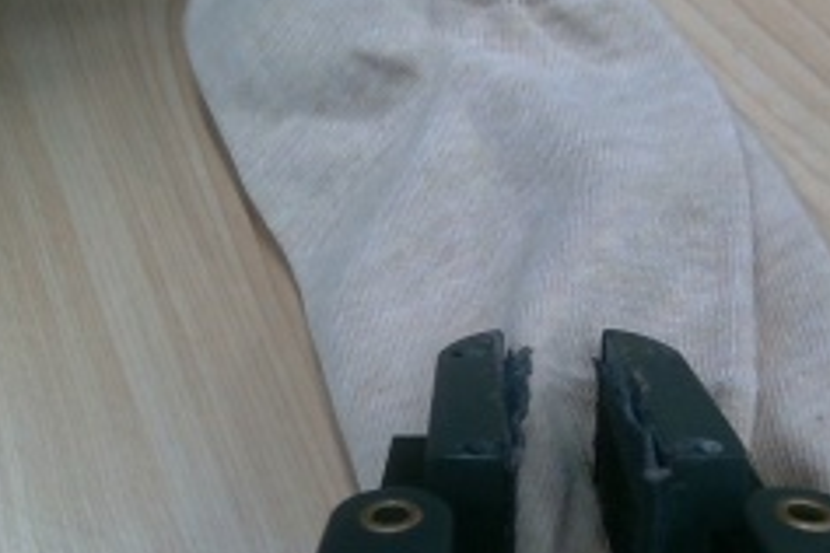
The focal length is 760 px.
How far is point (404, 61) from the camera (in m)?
0.161
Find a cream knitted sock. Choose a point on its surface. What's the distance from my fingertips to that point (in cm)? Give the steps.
Where the fingertips would meet: at (552, 414), depth: about 11.2 cm
Cream knitted sock: at (513, 176), depth: about 13.2 cm
Forward = object depth - fingertip depth = 13.2 - 11.2 = 2.0 cm
Right of the fingertips: about -0.5 cm
Down from the fingertips: about -4.0 cm
Straight-line distance = sqrt(forward^2 + right^2 + down^2) = sqrt(2.0^2 + (-0.5)^2 + (-4.0)^2) = 4.5 cm
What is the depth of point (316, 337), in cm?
13.2
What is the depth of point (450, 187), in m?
0.135
